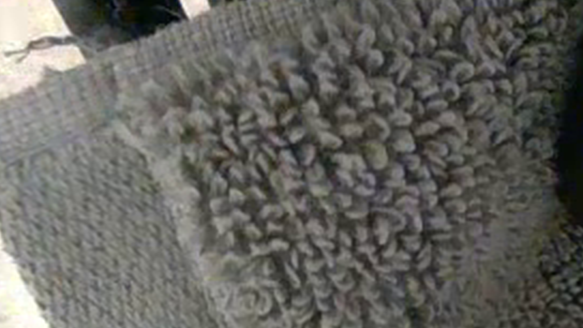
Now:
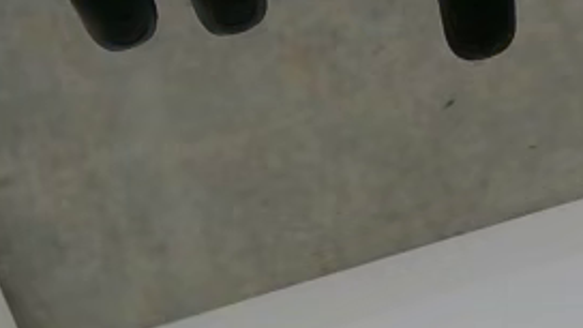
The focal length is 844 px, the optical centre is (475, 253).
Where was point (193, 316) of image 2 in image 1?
out of view
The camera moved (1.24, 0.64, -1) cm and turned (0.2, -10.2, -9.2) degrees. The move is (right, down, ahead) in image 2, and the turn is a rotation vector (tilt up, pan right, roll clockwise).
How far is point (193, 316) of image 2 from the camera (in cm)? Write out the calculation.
Same point in image 1: out of view, so can't triangulate
Depth by eye ≈ 64.2 cm
